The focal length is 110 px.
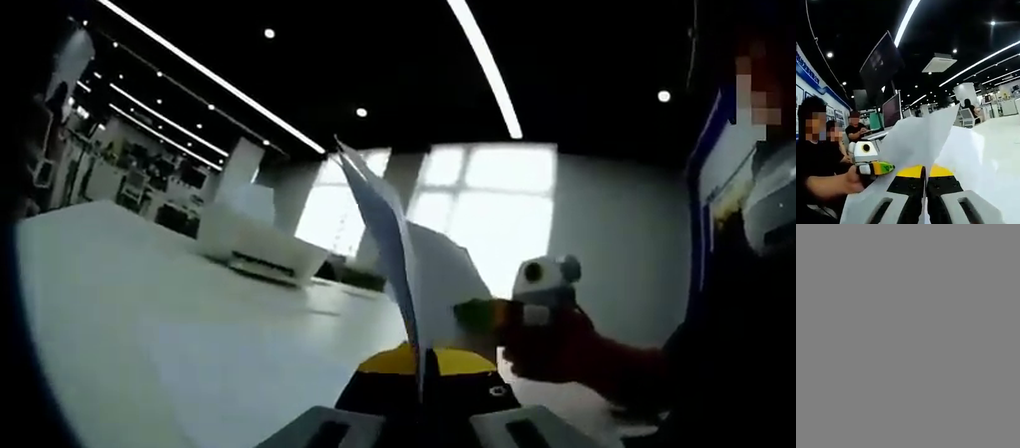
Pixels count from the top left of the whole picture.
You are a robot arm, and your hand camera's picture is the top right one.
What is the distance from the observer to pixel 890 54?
679 millimetres

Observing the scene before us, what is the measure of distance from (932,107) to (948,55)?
2.598m

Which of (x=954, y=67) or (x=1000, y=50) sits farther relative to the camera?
(x=954, y=67)

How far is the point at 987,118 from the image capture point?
109.02 inches

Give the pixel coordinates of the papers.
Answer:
[919,141]

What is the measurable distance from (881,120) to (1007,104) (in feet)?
18.094

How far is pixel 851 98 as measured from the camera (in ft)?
16.559

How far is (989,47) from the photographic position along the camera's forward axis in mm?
2471

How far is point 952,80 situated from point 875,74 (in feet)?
16.323

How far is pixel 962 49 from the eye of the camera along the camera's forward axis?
281.1 centimetres

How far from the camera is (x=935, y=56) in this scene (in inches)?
108.60

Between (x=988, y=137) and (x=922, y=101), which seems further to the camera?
(x=922, y=101)

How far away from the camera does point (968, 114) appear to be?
259.5 cm

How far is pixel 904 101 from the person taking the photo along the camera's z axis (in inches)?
206.00

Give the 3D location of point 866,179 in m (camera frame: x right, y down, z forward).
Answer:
(-0.126, 0.186, 0.243)

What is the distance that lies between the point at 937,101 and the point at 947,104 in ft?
1.605

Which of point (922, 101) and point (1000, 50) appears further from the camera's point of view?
point (922, 101)

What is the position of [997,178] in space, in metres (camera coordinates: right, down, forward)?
(0.190, 0.149, 0.139)
